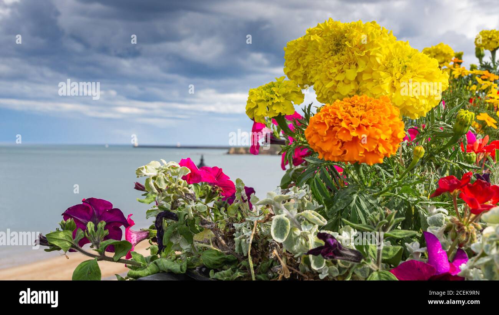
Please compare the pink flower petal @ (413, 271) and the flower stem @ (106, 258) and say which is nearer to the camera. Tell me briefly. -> The pink flower petal, I think.
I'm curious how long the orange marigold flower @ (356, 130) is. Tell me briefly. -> 73 mm or so.
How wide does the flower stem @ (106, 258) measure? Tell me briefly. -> Best guess: 4 mm.
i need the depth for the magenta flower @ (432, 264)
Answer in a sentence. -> I'd estimate 313 mm.
